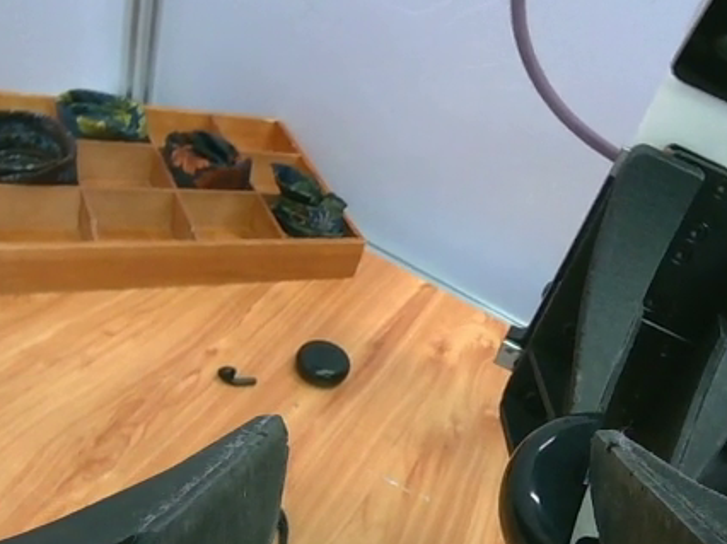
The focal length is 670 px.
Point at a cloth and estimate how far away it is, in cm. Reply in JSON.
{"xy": [12, 144], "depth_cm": 58.7}
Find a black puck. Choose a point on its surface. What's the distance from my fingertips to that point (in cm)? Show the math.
Where the fingertips would meet: at (432, 437), depth ≈ 14.9 cm
Black puck: at (319, 360), depth ≈ 59.2 cm
Ahead = object depth - fingertip depth = 59.2 - 14.9 = 44.3 cm
Right of the fingertips ≈ -10.1 cm
Down from the fingertips ≈ -1.2 cm
Straight-line distance = sqrt(ahead^2 + right^2 + down^2) = sqrt(44.3^2 + (-10.1)^2 + (-1.2)^2) = 45.5 cm
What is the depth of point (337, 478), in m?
0.527
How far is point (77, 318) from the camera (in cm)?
55.0
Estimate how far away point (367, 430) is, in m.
0.575
